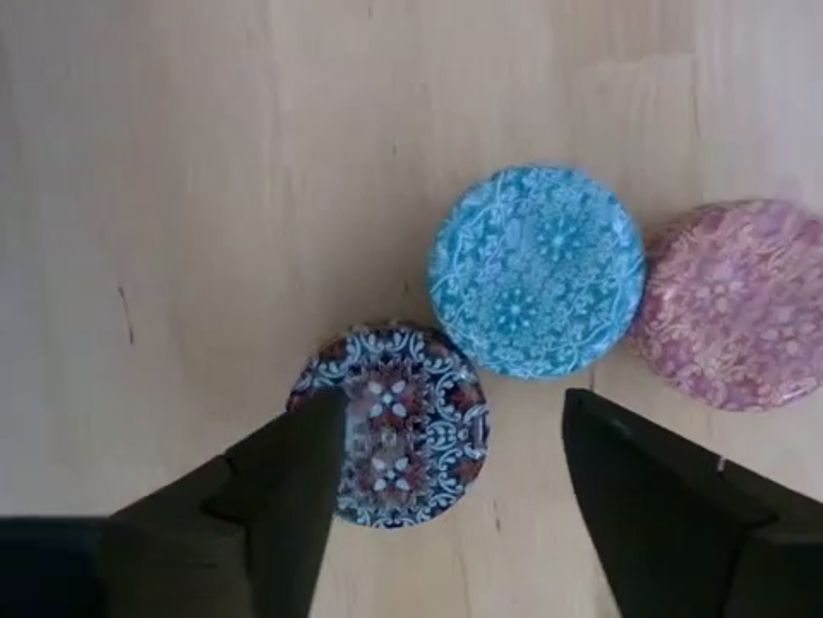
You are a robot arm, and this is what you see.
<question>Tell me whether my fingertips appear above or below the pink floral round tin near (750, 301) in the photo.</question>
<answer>Below.</answer>
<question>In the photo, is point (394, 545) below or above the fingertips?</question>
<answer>Below.</answer>
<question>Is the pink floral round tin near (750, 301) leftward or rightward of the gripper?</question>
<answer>Right.</answer>
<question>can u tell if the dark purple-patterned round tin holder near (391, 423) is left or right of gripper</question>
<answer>Left.</answer>
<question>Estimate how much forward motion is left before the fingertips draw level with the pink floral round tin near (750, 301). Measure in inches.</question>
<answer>~2.0 in.</answer>
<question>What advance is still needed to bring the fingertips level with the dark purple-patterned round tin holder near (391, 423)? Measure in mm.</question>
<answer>~41 mm.</answer>
